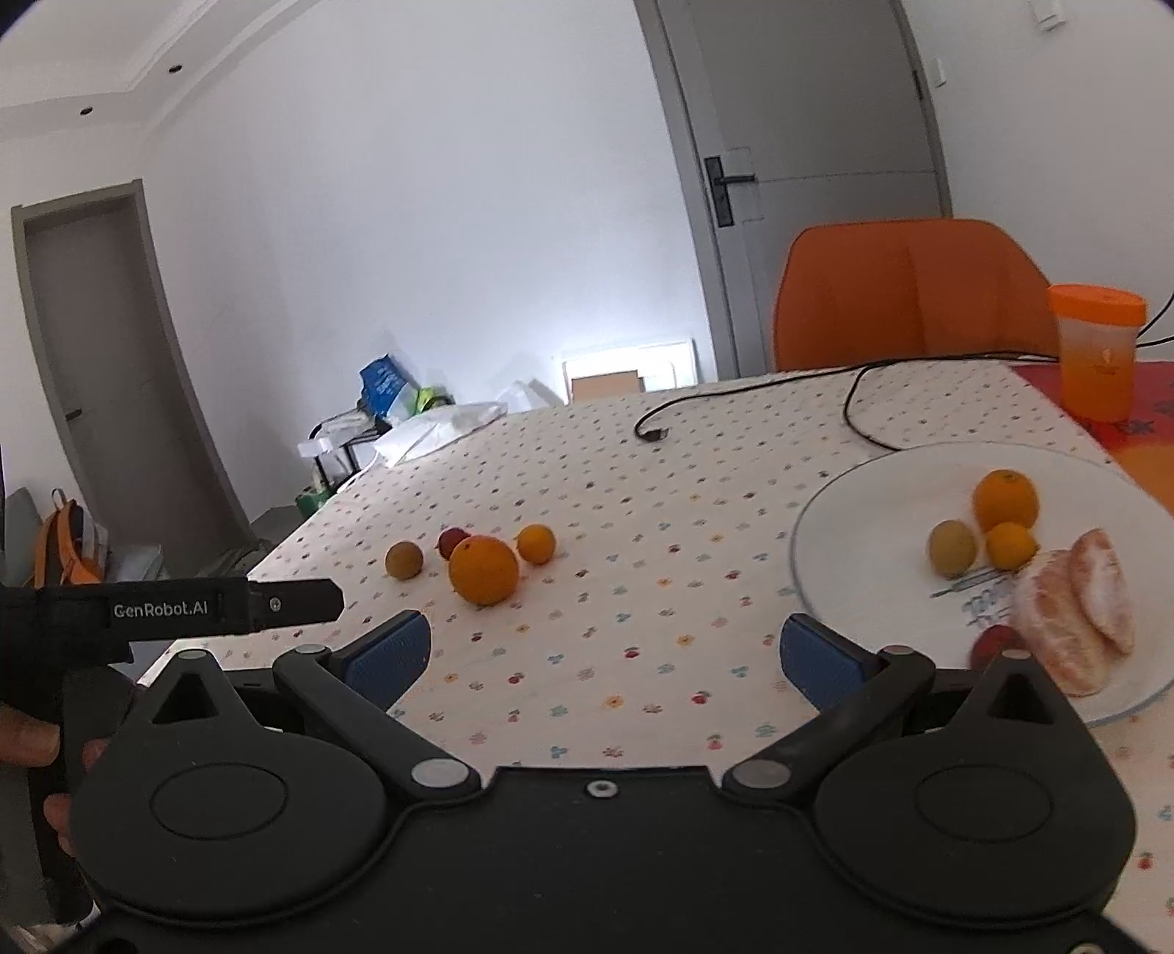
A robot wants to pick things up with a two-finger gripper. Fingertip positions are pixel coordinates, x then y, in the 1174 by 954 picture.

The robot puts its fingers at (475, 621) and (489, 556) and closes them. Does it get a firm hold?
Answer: Yes

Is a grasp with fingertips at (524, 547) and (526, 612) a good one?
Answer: No

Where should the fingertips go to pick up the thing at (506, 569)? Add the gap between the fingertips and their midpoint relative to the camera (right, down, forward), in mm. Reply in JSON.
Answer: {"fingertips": [[434, 602], [544, 564]], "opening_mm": 70, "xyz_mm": [-67, 58, 313]}

